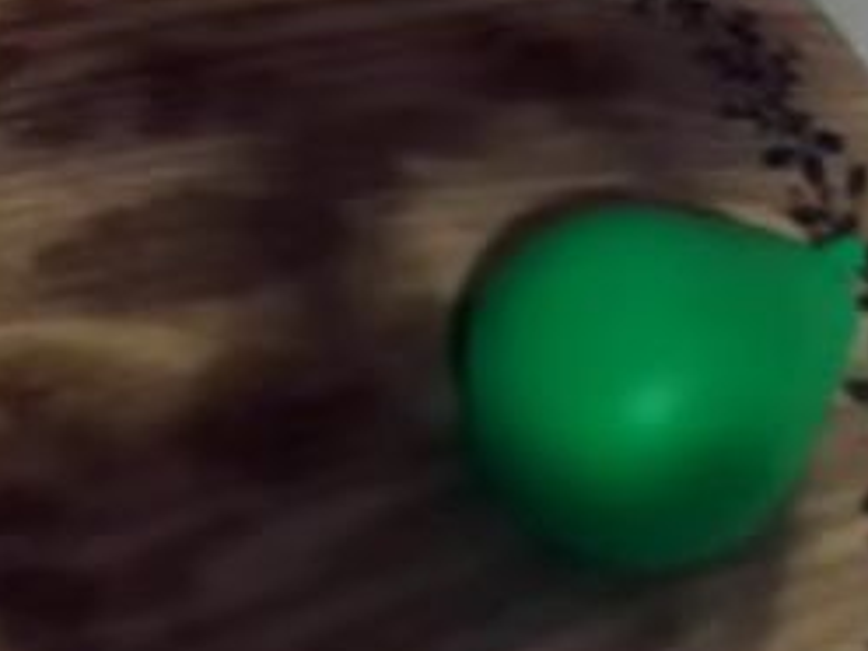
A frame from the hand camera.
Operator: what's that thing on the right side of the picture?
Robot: a smooth green rounded thing with a pointed end, maybe a toy pear
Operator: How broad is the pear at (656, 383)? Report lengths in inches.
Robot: 2.6 inches
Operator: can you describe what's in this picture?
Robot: a smooth, shiny green object, rounded with a pointed end, sits on a brown wood-grain surface. the surface has dark and light streaks, and there's a dark leafy pattern along the right side. the picture is quite blurry.
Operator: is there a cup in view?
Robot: no, there's no cup
